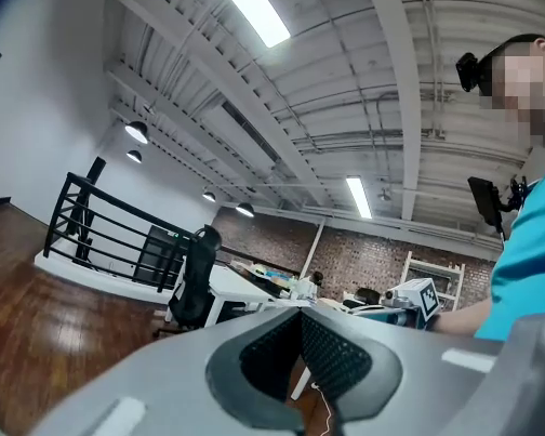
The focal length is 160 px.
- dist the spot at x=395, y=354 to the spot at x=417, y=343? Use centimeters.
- 1.3 centimeters
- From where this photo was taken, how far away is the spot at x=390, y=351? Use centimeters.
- 4.5 centimeters
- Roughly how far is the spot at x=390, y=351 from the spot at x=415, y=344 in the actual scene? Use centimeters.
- 1.3 centimeters
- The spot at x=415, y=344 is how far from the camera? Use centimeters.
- 4.3 centimeters
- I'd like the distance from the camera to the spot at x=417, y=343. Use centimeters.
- 4.3 centimeters
